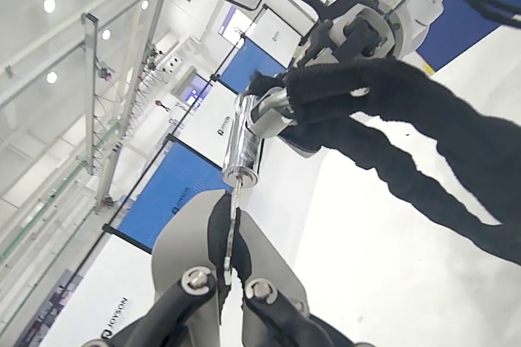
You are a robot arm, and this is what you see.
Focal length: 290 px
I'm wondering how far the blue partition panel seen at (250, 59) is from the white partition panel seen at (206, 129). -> 177.2 centimeters
